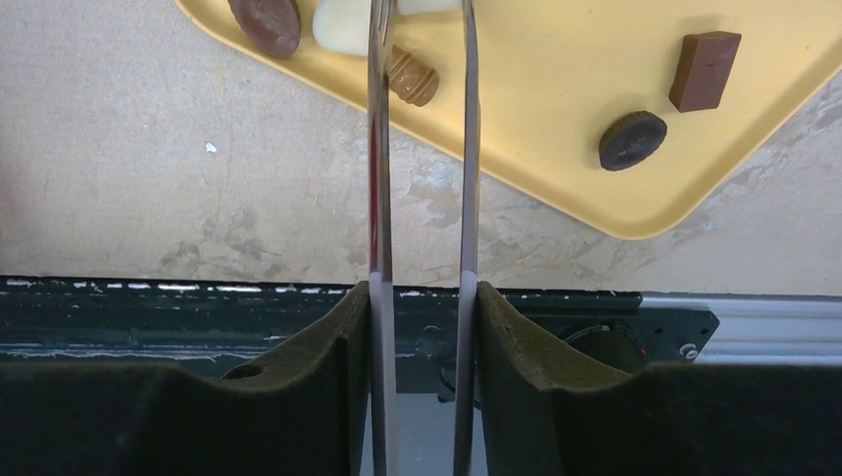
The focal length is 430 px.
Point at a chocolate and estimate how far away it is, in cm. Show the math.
Pixel: (709, 50)
Edge pixels: (679, 64), (728, 77)
Size in the image = √((728 − 679)² + (77 − 64)²) = 51 px
True size ≈ 2.4 cm
Distance from the camera = focal length × true size / size in the image = 430 × 2.4 / 51 = 20.2 cm
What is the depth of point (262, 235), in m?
0.268
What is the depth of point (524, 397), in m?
0.068
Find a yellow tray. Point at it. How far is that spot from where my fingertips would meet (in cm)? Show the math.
Where the fingertips would meet: pixel (424, 289), depth ≈ 15.0 cm
Yellow tray: pixel (577, 57), depth ≈ 21.6 cm
Ahead = object depth − fingertip depth = 21.6 − 15.0 = 6.6 cm
Right of the fingertips ≈ 7.6 cm
Down from the fingertips ≈ -11.0 cm
Distance = √(ahead² + right² + down²) = √(6.6² + 7.6² + (-11.0)²) = 14.9 cm
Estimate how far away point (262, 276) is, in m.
0.288
